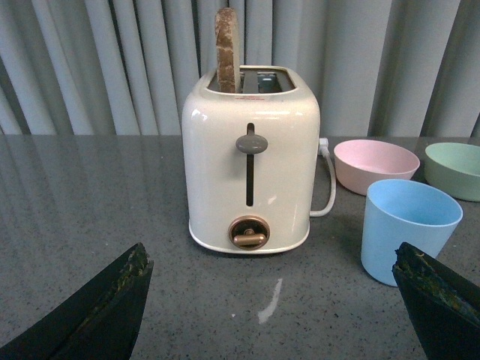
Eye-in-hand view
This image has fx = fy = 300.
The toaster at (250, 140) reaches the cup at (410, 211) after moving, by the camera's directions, 16.4 centimetres right, 6.0 centimetres down and 7.8 centimetres forward.
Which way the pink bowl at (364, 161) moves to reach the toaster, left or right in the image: left.
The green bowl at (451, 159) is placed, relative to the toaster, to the right in this shot.
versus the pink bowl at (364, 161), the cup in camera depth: closer
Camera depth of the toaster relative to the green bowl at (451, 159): closer.
